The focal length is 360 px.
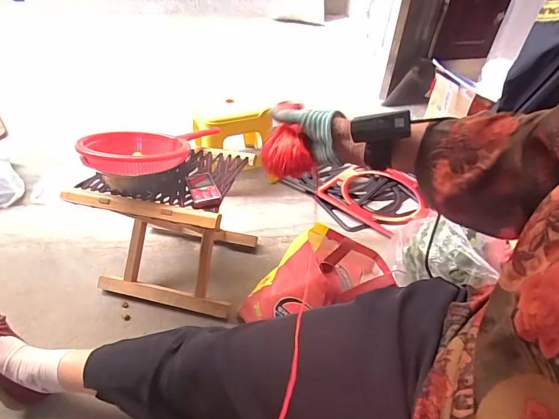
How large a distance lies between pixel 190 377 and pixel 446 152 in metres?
0.435

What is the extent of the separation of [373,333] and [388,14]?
266.5 centimetres

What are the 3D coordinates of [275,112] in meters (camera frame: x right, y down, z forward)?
(-0.007, -0.147, 0.543)

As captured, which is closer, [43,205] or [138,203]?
[138,203]

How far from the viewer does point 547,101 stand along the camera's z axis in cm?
96.1

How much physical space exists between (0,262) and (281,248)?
2.576 feet

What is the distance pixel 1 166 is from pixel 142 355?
104.1cm

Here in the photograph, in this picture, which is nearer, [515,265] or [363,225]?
[515,265]

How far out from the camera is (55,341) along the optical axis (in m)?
0.784

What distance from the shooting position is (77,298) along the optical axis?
866 millimetres

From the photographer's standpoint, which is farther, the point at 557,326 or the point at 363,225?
the point at 363,225

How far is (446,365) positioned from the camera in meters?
0.306

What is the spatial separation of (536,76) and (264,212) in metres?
0.851

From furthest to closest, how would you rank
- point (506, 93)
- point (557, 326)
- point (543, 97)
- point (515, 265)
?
1. point (506, 93)
2. point (543, 97)
3. point (515, 265)
4. point (557, 326)

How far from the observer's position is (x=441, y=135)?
0.440m

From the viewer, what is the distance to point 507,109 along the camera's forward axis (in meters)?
1.086

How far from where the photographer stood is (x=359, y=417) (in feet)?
1.208

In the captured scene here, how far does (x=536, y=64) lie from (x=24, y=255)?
1488 millimetres

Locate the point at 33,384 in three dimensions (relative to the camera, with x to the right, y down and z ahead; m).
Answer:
(-0.440, 0.313, 0.610)

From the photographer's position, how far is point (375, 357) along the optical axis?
1.240 feet

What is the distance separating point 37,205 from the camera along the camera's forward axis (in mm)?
1131

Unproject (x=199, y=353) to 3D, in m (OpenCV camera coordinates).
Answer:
(-0.108, 0.194, 0.472)

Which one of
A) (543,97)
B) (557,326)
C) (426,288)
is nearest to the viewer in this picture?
(557,326)
